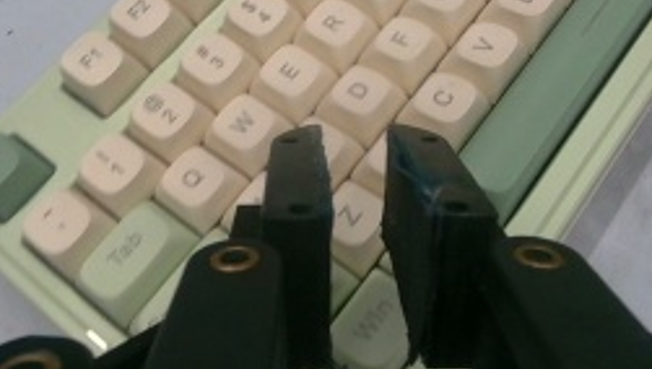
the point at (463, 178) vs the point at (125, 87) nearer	the point at (463, 178)
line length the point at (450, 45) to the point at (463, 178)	0.07 meters
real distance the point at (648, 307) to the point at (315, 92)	0.10 meters
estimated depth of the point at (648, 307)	0.14 meters
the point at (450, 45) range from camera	0.15 meters
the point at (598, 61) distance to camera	0.14 meters
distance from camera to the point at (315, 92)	0.15 meters
